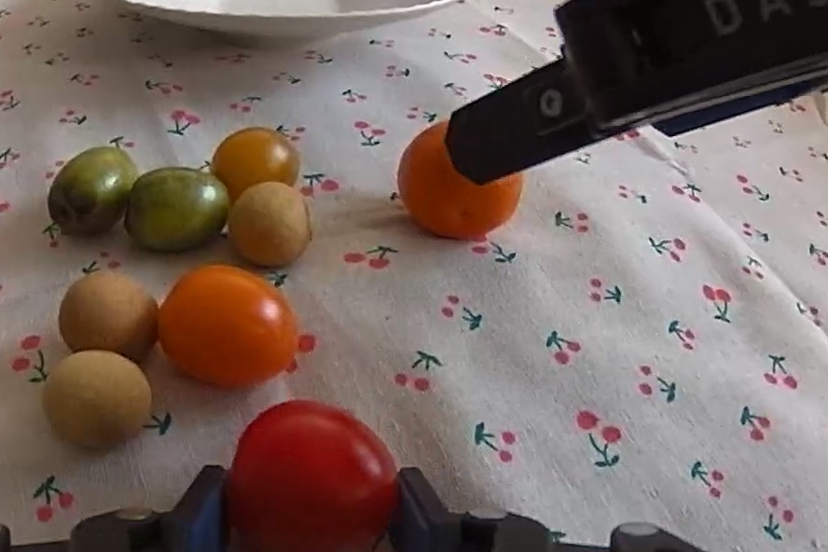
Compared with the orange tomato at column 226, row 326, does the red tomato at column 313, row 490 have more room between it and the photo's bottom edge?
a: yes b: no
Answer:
b
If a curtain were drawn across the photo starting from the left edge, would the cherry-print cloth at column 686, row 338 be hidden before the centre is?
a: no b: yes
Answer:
a
